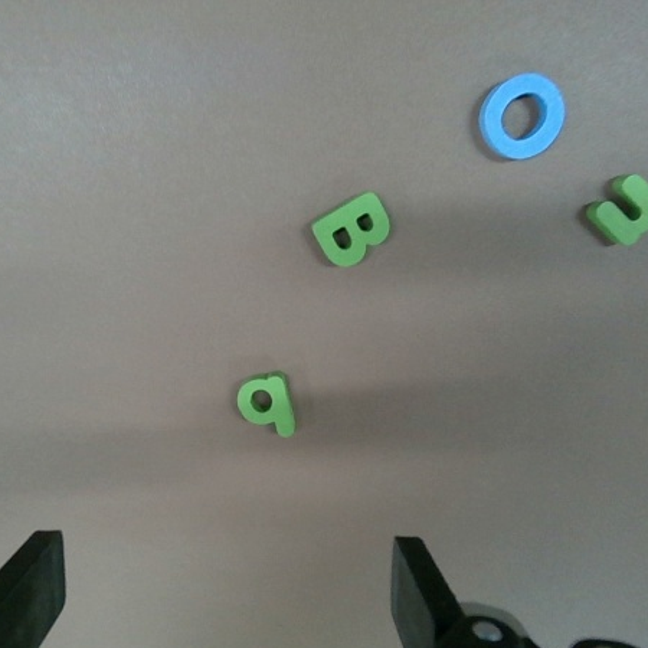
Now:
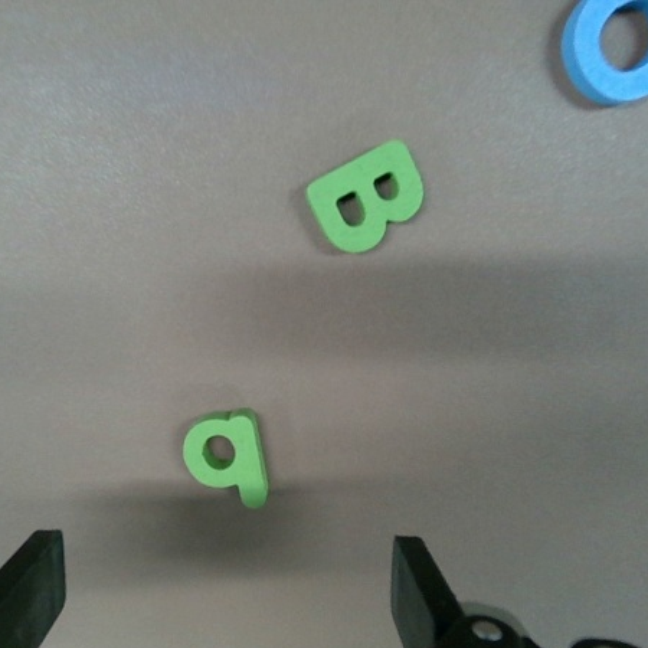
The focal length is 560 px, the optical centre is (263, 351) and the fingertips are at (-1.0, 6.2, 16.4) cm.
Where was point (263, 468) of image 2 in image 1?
[292, 411]
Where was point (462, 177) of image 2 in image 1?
[415, 211]
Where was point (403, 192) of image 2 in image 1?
[376, 225]
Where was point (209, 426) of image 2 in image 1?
[254, 384]
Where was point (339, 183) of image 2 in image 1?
[334, 222]
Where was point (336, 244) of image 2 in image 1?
[333, 261]
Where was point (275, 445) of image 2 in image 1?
[299, 395]
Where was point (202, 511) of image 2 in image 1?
[250, 440]
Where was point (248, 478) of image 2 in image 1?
[282, 418]
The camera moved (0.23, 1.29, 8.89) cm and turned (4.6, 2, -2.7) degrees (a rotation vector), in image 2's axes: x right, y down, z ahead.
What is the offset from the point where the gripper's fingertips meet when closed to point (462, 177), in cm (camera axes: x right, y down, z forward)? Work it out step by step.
Same point in image 1: (415, 211)
Lens distortion: small
Without the rotation = (415, 211) rotated by (-4.6, -2, 2.7) degrees = (397, 266)
Shift in y = 266 - 177 = 89 px
Pixels from centre = 266 - 351 = -85 px
Depth = (focal length * move down - pixels from centre * move ahead) / shift = (560 * 1.29 - (-85) * 8.89) / 89 = (722.4 - (-755.65)) / 89 = 1478.05 / 89 = 16.6 cm
Right of the camera = (x - centre x) * depth / focal length = (462 - 263) * 16.6 / 560 = 5.9 cm
Down from the camera = (y - centre y) * depth / focal length = (177 - 351) * 16.6 / 560 = -5.2 cm
From the fingertips = (right, down, depth) - fingertips = (5.9, -5.2, 16.6) - (-1.0, 6.2, 16.4) = (6.9, -11.4, 0.2) cm
Between the fingers? no
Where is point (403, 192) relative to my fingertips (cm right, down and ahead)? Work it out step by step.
Same point in image 1: (376, 225)
Lens distortion: small
Without the rotation = (376, 225) rotated by (-4.6, -2, 2.7) degrees = (359, 277)
Shift in y = 277 - 192 = 85 px
Pixels from centre = 277 - 351 = -74 px
Depth = (focal length * move down - pixels from centre * move ahead) / shift = (560 * 1.29 - (-74) * 8.89) / 85 = (722.4 - (-657.86)) / 85 = 1380.26 / 85 = 16.2 cm
Right of the camera = (x - centre x) * depth / focal length = (403 - 263) * 16.2 / 560 = 4.0 cm
Down from the camera = (y - centre y) * depth / focal length = (192 - 351) * 16.2 / 560 = -4.6 cm
From the fingertips = (right, down, depth) - fingertips = (4.0, -4.6, 16.2) - (-1.0, 6.2, 16.4) = (5.0, -10.8, -0.2) cm
Between the fingers? no
